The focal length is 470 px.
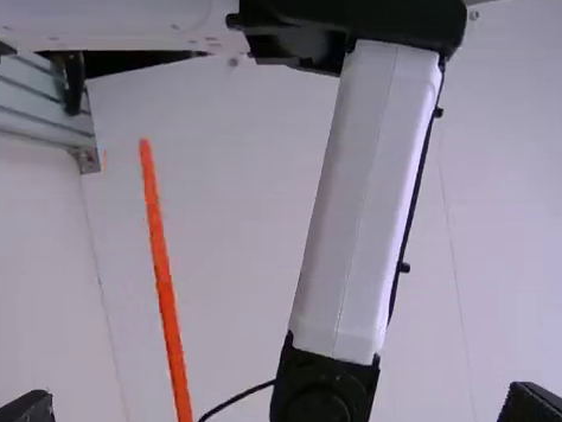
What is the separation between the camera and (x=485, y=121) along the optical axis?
0.759 meters

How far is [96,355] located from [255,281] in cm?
28.8

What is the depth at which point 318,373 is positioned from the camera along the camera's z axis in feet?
0.842

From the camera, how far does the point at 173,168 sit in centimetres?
79.7

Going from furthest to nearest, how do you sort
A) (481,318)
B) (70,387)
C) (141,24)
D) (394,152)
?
(481,318) > (70,387) > (141,24) > (394,152)

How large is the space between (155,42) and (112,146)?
0.543 meters

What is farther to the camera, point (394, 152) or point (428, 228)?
point (428, 228)

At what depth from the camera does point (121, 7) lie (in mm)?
281

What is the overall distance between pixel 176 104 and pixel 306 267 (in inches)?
23.58

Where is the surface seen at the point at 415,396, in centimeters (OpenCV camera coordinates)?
(22.9, 31.6, 77.0)

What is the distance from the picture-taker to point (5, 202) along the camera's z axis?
23.55 inches

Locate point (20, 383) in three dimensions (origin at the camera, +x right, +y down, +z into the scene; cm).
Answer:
(-32.4, 21.5, 56.0)

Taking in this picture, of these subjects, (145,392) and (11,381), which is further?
(145,392)

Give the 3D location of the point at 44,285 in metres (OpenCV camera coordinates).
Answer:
(-0.334, 0.105, 0.647)

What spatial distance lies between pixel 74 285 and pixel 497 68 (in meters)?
0.757

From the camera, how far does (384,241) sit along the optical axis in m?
0.261

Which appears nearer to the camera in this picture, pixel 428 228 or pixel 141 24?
pixel 141 24

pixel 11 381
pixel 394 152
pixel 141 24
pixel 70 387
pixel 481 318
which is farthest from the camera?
pixel 481 318

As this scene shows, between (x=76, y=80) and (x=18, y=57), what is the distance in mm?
112

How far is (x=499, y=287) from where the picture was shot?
2.488ft

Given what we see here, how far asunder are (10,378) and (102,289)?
0.272 m

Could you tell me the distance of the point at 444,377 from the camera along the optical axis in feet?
2.512

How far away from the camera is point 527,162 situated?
2.474ft
